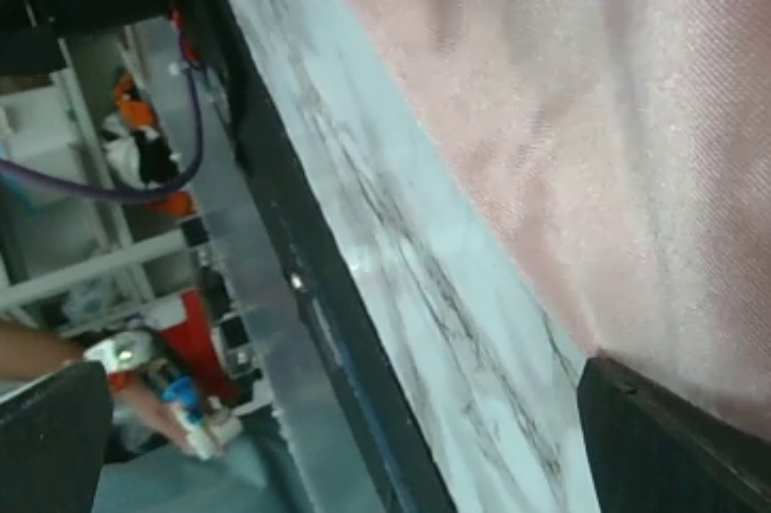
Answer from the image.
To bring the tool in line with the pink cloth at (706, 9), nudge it right.
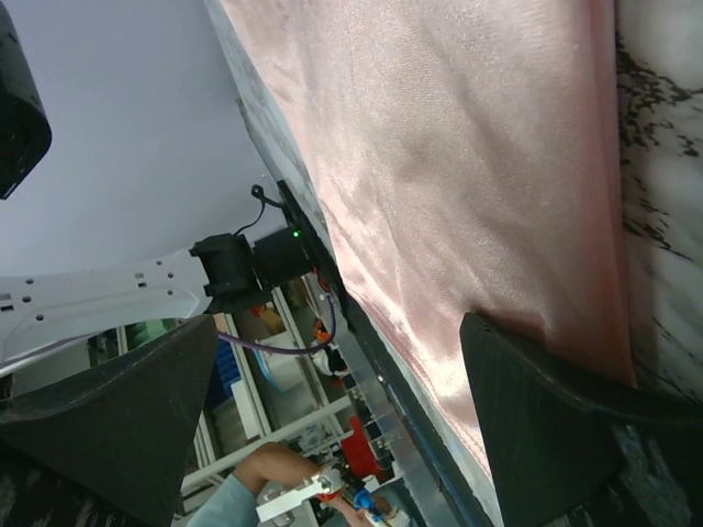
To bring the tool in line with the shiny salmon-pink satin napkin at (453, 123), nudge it right.
